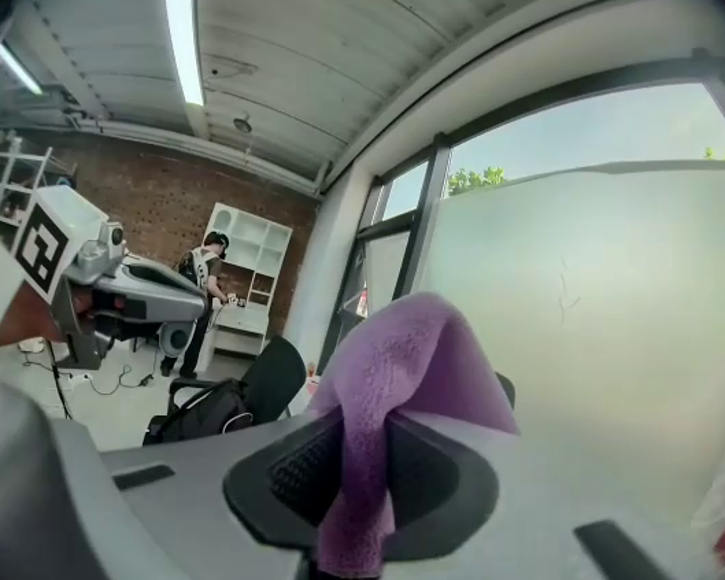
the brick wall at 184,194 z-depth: 2.11m
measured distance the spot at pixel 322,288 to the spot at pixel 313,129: 1.74m
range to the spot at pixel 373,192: 2.08m
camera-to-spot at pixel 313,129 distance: 1.93m
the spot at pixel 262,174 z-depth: 2.48m
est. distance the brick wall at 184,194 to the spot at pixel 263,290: 1.72m
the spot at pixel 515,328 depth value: 0.70m
